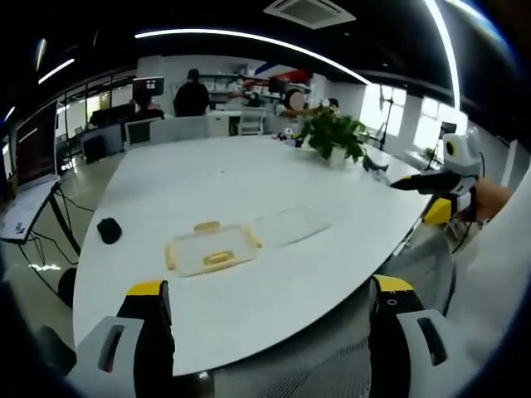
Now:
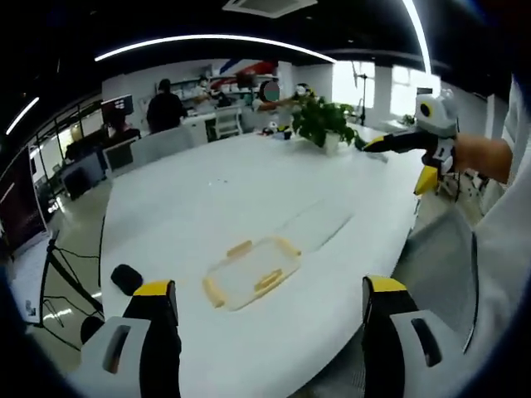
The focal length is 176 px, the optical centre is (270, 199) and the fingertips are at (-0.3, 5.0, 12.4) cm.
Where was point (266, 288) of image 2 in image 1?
[216, 265]
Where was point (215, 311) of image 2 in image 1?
[167, 273]
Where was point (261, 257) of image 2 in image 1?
[226, 240]
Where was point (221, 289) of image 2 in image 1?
[177, 255]
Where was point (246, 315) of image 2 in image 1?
[194, 284]
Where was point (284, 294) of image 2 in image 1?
[235, 276]
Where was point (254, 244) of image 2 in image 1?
[223, 227]
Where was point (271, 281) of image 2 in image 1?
[221, 260]
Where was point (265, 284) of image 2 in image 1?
[214, 261]
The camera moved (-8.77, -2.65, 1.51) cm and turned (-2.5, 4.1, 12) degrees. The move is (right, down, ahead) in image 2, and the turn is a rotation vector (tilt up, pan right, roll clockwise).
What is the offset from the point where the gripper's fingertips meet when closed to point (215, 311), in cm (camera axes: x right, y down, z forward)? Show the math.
Match in image 1: (167, 273)
Lens distortion: too large to triangulate
Estimated depth ≈ 25.2 cm
Right of the camera ≈ -9.6 cm
Down from the camera ≈ 19.6 cm
Offset = (right, down, depth) - fingertips = (-9.6, 19.6, 25.2) - (-0.3, 5.0, 12.4) = (-9.3, 14.6, 12.8) cm
If I closed now, would that point be between the fingertips? no
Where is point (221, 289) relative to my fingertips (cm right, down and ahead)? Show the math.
Match in image 1: (177, 255)
Lens distortion: too large to triangulate
Estimated depth ≈ 29.0 cm
Right of the camera ≈ -9.1 cm
Down from the camera ≈ 16.8 cm
Offset = (right, down, depth) - fingertips = (-9.1, 16.8, 29.0) - (-0.3, 5.0, 12.4) = (-8.8, 11.8, 16.6) cm
If I closed now, would that point be between the fingertips? no
